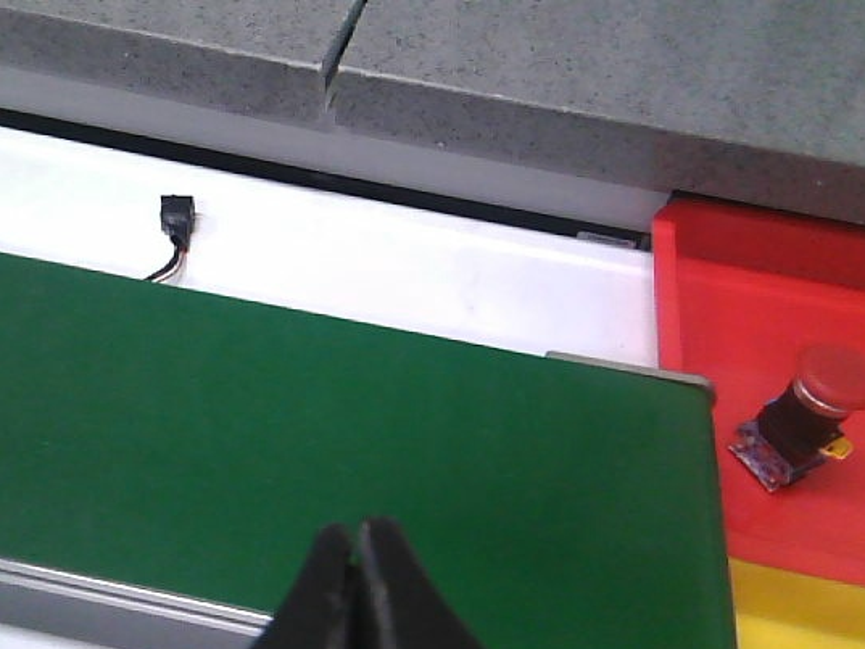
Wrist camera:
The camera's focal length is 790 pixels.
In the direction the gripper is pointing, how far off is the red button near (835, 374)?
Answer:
Something like 245 millimetres.
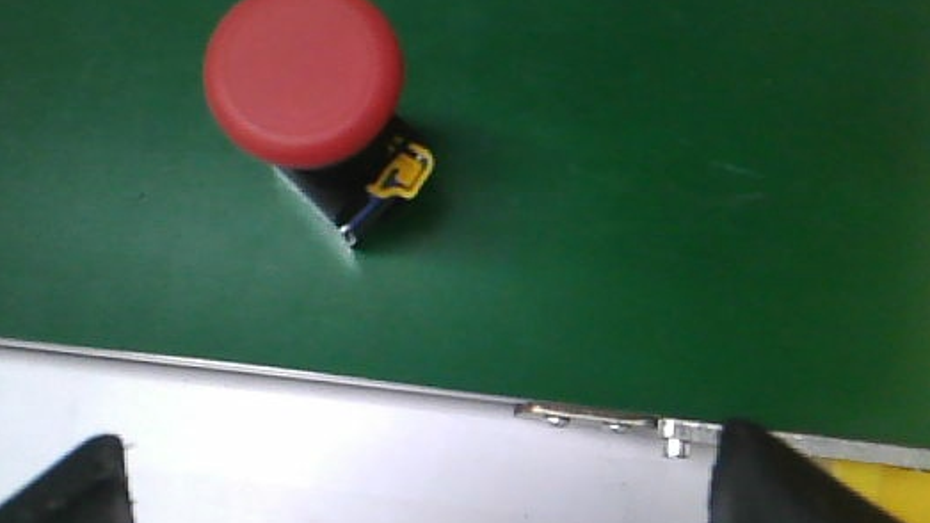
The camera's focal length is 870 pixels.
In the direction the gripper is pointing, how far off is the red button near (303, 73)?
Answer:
Something like 68 millimetres.
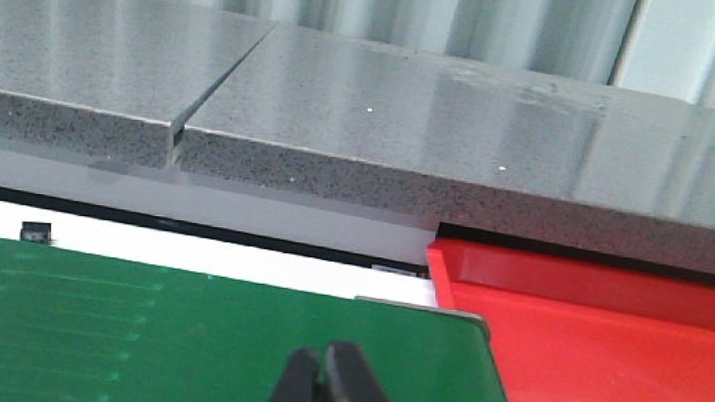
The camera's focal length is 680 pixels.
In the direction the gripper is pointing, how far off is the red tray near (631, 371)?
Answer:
Something like 326 millimetres.
